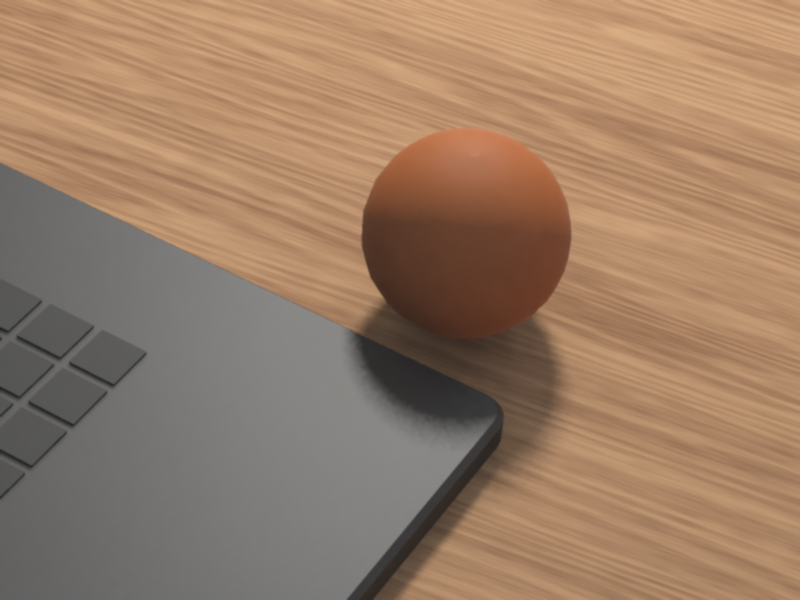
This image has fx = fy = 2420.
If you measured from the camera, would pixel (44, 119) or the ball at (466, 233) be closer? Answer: Between pixel (44, 119) and the ball at (466, 233), the lens is nearest to the ball at (466, 233).
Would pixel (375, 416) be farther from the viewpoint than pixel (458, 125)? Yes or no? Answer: No.
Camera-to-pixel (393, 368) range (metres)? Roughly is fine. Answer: The depth of pixel (393, 368) is 0.71 m.
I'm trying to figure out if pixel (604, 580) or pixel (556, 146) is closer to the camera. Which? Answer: Of the two, pixel (604, 580) and pixel (556, 146), the one nearest the camera is pixel (604, 580).
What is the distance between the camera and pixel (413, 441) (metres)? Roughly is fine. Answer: Seen from the camera, pixel (413, 441) lies at a depth of 0.69 m.
